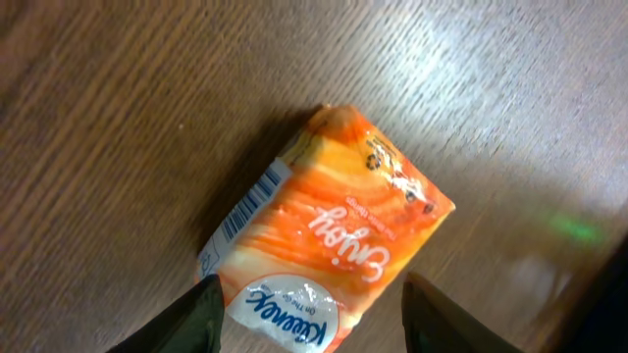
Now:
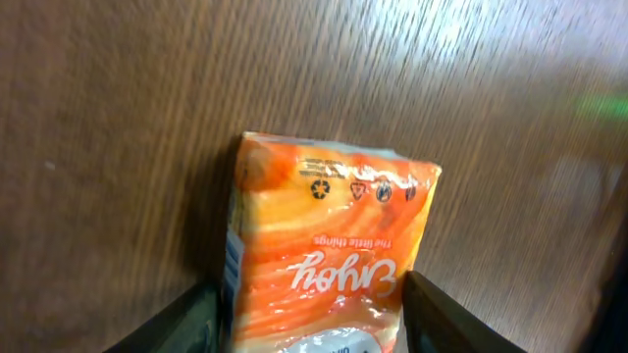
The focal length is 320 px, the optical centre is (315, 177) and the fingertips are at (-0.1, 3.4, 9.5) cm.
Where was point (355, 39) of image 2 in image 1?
[421, 112]
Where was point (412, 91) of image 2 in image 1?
[446, 163]
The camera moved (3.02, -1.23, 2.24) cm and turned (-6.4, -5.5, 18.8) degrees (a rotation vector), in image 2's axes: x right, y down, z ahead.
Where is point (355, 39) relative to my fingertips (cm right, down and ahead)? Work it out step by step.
In image 1: (421, 112)
Lens distortion: small
Corrected for the turn = (421, 112) rotated by (6.4, 5.5, -18.8) degrees = (425, 33)
Shift in x = 425 - 355 = 70 px
Pixels from centre = 425 - 315 = 110 px
Depth = (focal length * move right - pixels from centre * move ahead) / shift = (320 * 3.02 - 110 * 2.24) / 70 = (966.4 - 246.4) / 70 = 720 / 70 = 10.3 cm
Right of the camera = (x - centre x) * depth / focal length = (355 - 315) * 10.3 / 320 = 1.3 cm
Down from the camera = (y - centre y) * depth / focal length = (39 - 177) * 10.3 / 320 = -4.4 cm
From the fingertips = (right, down, depth) - fingertips = (1.3, -4.4, 10.3) - (-0.1, 3.4, 9.5) = (1.4, -7.8, 0.8) cm
Is that point where the fingertips would close? no
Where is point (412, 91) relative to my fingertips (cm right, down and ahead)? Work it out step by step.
In image 1: (446, 163)
Lens distortion: small
Corrected for the turn = (446, 163) rotated by (6.4, 5.5, -18.8) degrees = (467, 76)
Shift in x = 467 - 412 = 55 px
Pixels from centre = 467 - 315 = 152 px
Depth = (focal length * move right - pixels from centre * move ahead) / shift = (320 * 3.02 - 152 * 2.24) / 55 = (966.4 - 340.48) / 55 = 625.92 / 55 = 11.4 cm
Right of the camera = (x - centre x) * depth / focal length = (412 - 315) * 11.4 / 320 = 3.5 cm
Down from the camera = (y - centre y) * depth / focal length = (91 - 177) * 11.4 / 320 = -3.1 cm
From the fingertips = (right, down, depth) - fingertips = (3.5, -3.1, 11.4) - (-0.1, 3.4, 9.5) = (3.6, -6.5, 1.9) cm
Is that point where the fingertips would close? no
